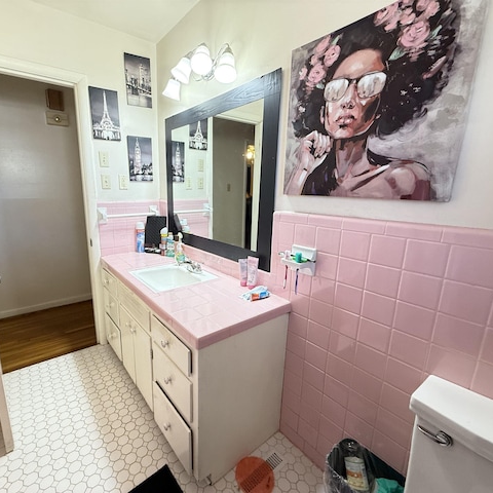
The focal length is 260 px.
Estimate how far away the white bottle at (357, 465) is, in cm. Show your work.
Opposite edges: (349, 438), (359, 492)
Real size ≈ 21.4 cm
Apparent size = √((359 - 349)² + (492 - 438)²) = 55 px
Depth = focal length × real size / apparent size = 260 × 21.4 / 55 = 101.2 cm
